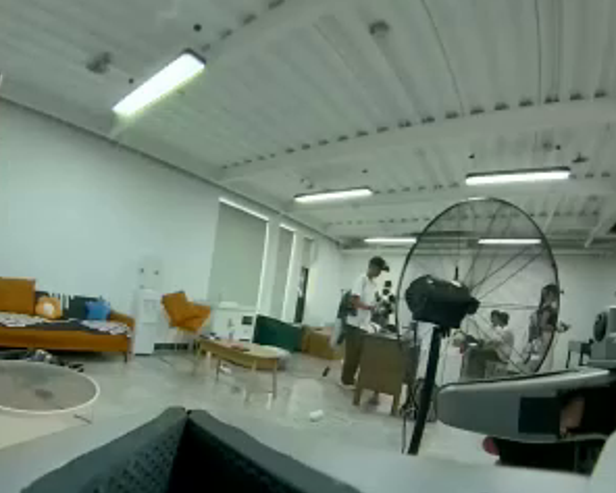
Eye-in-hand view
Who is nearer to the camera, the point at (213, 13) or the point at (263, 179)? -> The point at (213, 13).
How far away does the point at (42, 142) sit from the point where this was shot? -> 2.60m.
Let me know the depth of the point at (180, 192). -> 4.39m.
